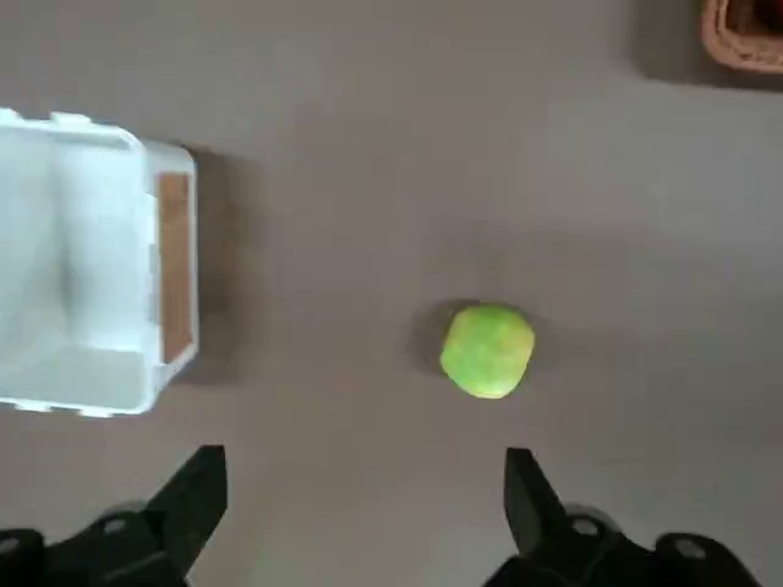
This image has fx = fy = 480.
Prompt: To have my jaws aim straight at the white plastic box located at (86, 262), which way in my camera view: up or down?
Response: I'd say up.

Prompt: How far left or right of the fingertips is the green apple?
Response: Looks like 0.083m to the right.

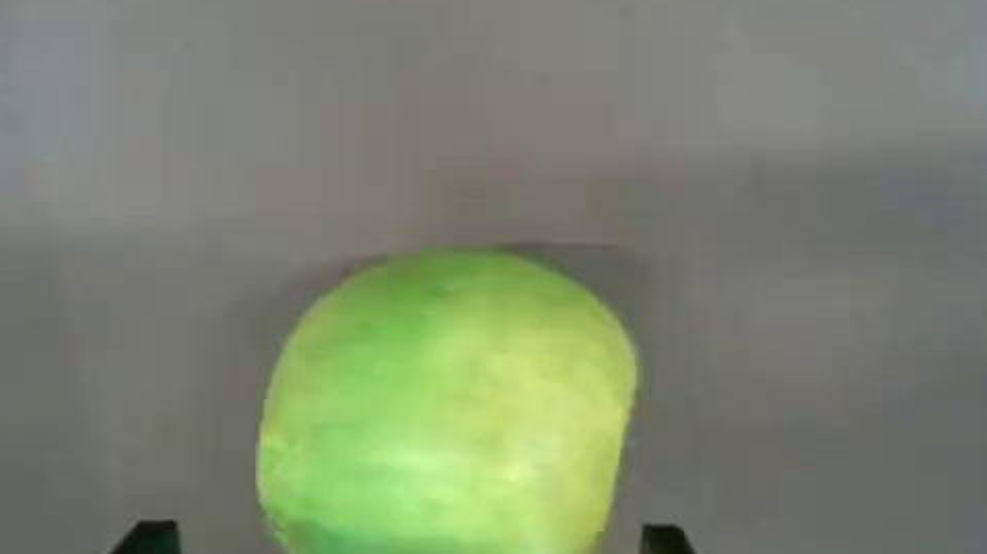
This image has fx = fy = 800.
Prompt: To have my jaws aim straight at the green apple located at (448, 449), which way in my camera view: up or down?
Response: I'd say up.

Prompt: How far left or right of the fingertips is the green apple located at (448, 449)?
Response: Looks like 0.007m to the right.

